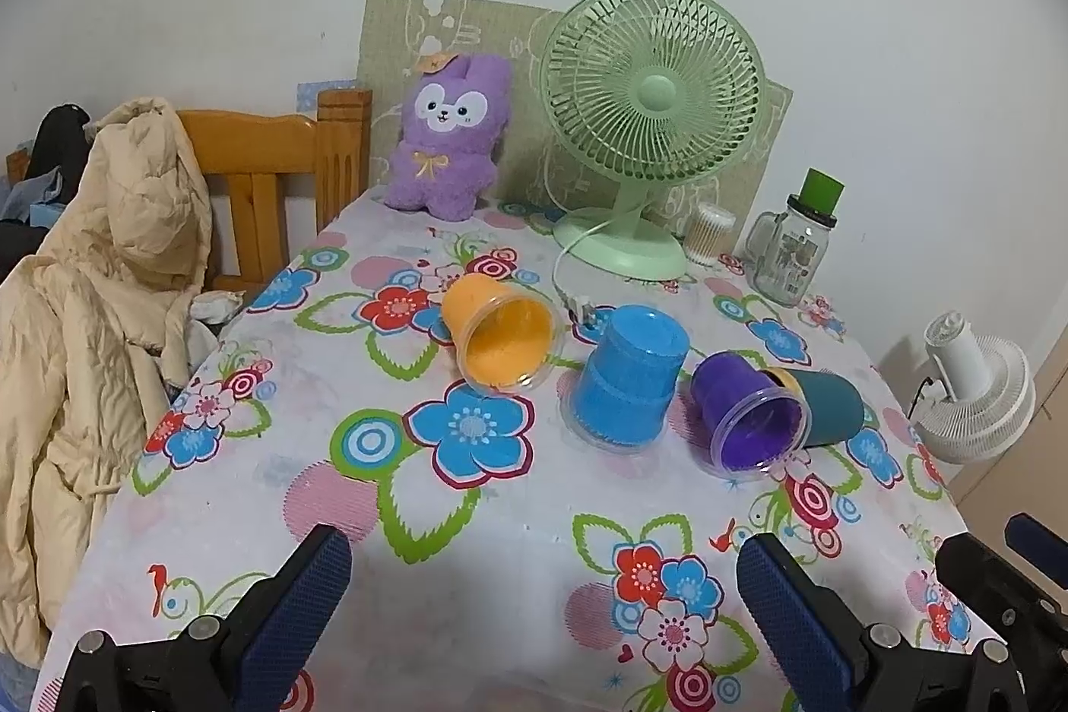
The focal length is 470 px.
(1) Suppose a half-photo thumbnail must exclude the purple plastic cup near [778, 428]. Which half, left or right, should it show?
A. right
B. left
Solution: B
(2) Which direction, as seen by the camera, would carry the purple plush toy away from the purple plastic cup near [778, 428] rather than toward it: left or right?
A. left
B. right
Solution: A
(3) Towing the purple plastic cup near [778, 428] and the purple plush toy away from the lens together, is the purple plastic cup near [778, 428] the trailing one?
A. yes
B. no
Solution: A
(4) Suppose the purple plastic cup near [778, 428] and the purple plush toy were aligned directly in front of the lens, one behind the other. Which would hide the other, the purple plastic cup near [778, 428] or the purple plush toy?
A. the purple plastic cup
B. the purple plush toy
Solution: A
